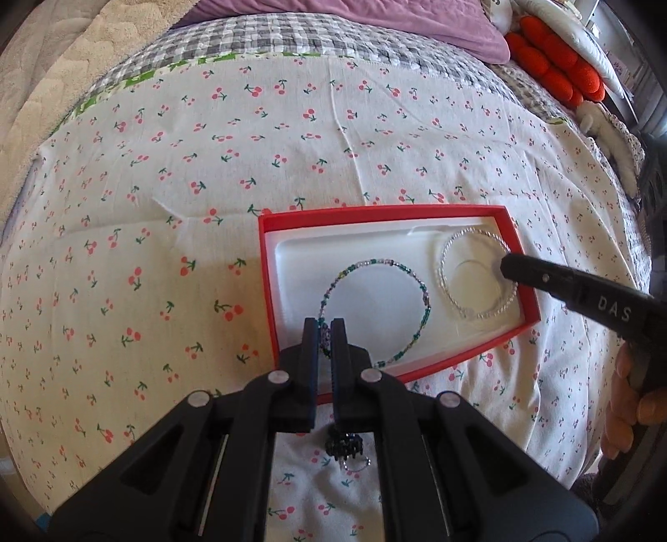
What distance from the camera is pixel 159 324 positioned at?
13.9 cm

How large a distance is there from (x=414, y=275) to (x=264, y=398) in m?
0.11

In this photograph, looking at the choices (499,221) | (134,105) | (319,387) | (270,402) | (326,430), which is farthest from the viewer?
(134,105)

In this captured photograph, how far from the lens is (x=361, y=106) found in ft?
0.79

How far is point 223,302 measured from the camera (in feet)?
0.50

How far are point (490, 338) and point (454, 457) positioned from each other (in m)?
0.11

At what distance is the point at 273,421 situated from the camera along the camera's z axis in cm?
6.2

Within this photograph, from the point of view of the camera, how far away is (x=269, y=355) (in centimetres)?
15.1

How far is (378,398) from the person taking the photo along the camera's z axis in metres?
0.07

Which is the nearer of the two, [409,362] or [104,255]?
[409,362]

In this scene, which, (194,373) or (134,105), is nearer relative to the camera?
(194,373)

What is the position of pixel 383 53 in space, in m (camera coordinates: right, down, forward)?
(0.081, -0.279, 0.250)

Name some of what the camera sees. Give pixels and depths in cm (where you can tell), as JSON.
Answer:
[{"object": "dark hair clip", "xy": [343, 446], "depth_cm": 12.8}, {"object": "red box", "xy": [267, 267], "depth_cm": 12.2}, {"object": "purple pillow", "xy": [375, 21]}, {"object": "cherry-print bedspread", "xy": [166, 200], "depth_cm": 16.7}, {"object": "clear beaded bracelet", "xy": [448, 246]}, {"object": "multicolour beaded bracelet", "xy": [421, 287]}]

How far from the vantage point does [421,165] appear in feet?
0.71

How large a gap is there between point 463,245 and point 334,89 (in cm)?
20.7

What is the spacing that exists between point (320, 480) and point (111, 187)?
27.9 cm

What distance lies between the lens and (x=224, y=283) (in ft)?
0.52

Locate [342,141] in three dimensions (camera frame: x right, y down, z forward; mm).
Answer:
(18, -109, 213)
